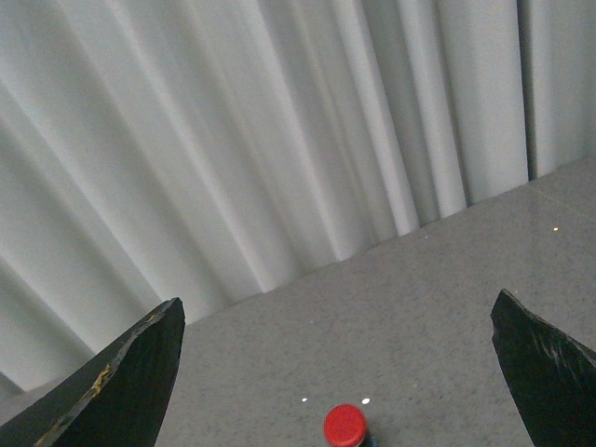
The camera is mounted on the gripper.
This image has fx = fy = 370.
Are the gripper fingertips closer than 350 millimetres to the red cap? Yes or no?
yes
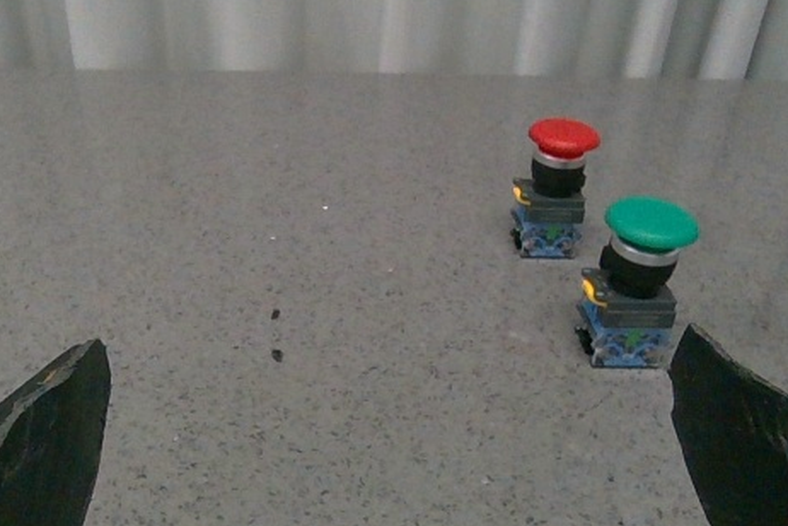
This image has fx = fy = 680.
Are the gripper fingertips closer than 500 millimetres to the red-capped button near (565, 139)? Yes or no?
yes
